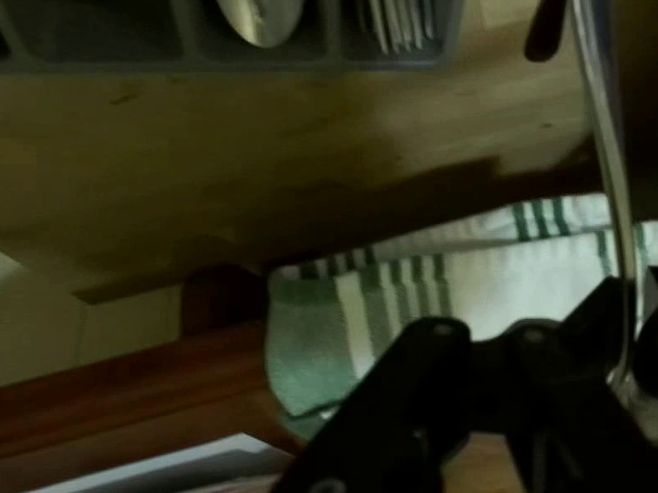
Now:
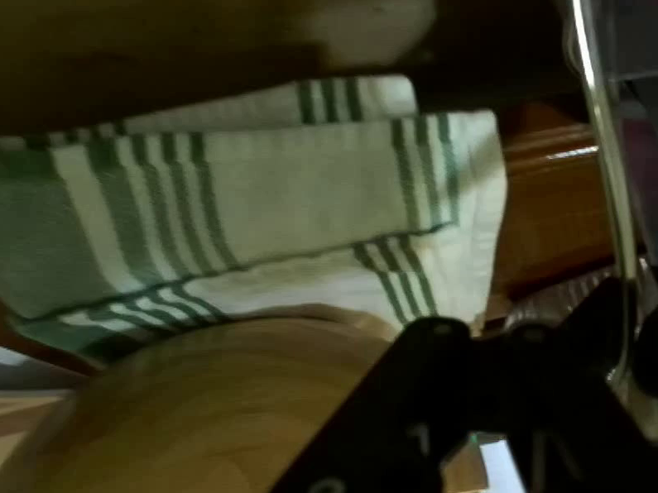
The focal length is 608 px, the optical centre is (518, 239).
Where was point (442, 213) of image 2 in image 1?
hidden
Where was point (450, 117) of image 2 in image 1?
[645, 225]
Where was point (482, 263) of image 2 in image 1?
hidden
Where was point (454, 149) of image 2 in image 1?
[649, 253]
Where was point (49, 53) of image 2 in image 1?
[281, 184]
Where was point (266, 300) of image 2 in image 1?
hidden
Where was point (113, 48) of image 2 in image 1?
[330, 176]
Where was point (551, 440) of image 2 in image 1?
on the gripper
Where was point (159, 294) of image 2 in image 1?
hidden
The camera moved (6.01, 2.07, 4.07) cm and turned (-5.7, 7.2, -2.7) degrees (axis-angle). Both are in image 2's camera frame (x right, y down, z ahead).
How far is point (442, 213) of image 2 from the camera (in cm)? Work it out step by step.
Same point in image 1: hidden, so can't triangulate
Estimated depth ≈ 31.7 cm
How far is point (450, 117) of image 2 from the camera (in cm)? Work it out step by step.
Same point in image 1: (645, 225)
Lens distortion: small
With the camera's turn undone = (645, 225) rotated by (5.7, -7.2, 2.7) degrees = (569, 169)
Parallax in x = 569 - 450 = 119 px
Pixels from centre = 569 - 518 = 51 px
Depth = (focal length * move right - pixels from centre * move ahead) / parallax = (608 * 6.01 - 51 * 4.07) / 119 = (3654.08 - 207.57) / 119 = 3446.51 / 119 = 29.0 cm
